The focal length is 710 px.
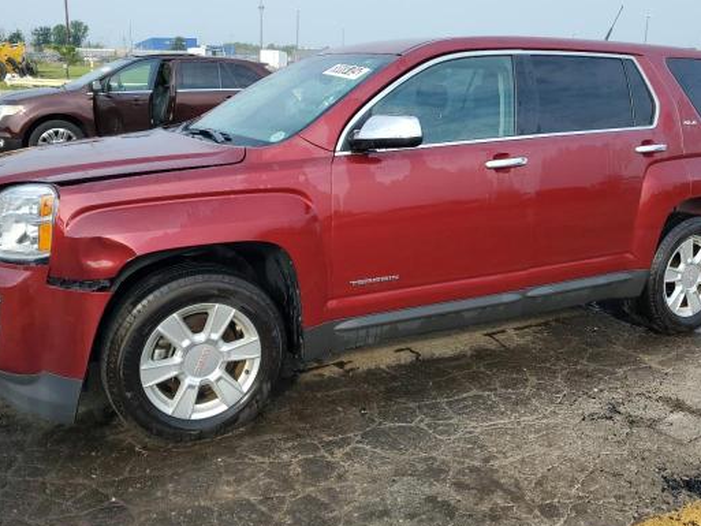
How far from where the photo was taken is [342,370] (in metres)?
3.95

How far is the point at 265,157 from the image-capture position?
10.3 ft

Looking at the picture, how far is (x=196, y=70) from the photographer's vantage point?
10.1 metres

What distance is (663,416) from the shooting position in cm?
349

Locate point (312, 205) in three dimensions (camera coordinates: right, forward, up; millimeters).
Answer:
(-171, 3150, 257)

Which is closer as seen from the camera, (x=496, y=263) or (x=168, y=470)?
(x=168, y=470)

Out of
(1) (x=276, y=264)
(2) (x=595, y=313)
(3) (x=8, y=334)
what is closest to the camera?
(3) (x=8, y=334)

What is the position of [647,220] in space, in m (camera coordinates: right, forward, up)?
(1.73, 4.15, 0.25)

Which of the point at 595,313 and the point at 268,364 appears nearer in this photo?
the point at 268,364

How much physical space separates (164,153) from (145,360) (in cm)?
92

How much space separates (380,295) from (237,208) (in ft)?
2.81

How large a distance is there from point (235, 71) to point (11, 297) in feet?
26.6

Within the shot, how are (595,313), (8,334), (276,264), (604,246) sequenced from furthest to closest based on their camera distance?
(595,313) → (604,246) → (276,264) → (8,334)

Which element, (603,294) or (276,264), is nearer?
(276,264)

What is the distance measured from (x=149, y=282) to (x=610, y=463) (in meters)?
2.09

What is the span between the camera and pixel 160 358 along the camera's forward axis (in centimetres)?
307

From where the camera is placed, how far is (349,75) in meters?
3.58

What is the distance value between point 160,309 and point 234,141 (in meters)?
0.97

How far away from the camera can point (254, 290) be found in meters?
3.13

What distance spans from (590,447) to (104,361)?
213 cm

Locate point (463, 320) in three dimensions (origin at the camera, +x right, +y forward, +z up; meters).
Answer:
(0.59, 3.69, -0.30)

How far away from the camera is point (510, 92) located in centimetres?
375

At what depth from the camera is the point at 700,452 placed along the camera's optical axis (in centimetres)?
314
